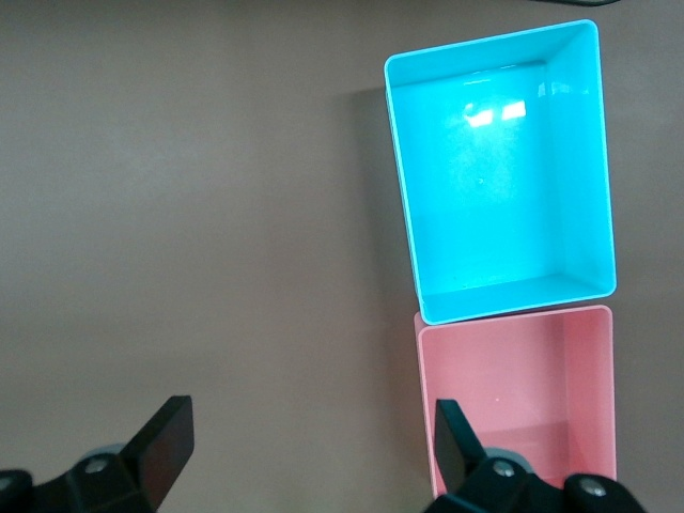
### distance from camera to the blue bin at (500, 172)? Reply in plain English.
The distance from the camera to the blue bin at (500, 172) is 23.1 in.

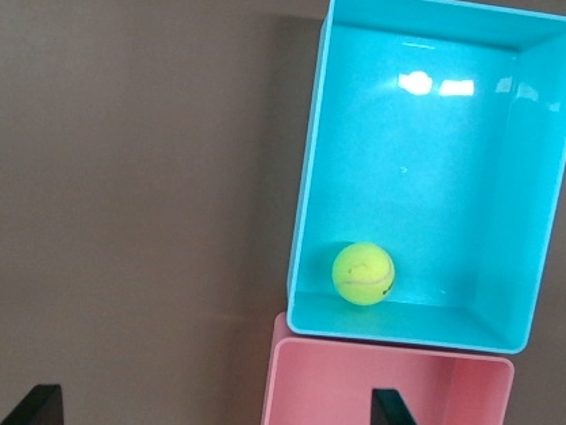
### distance from camera to the blue bin at (456, 169)? Reply in plain English.
The distance from the camera to the blue bin at (456, 169) is 23.6 in.

